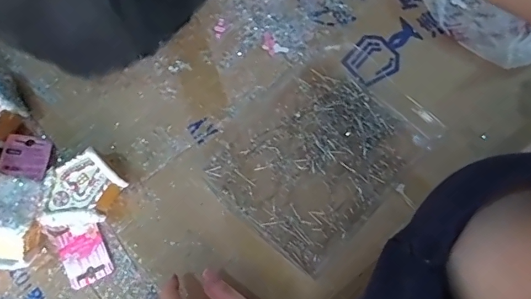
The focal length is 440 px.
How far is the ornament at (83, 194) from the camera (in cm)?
45.0
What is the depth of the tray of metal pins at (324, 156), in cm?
48.1
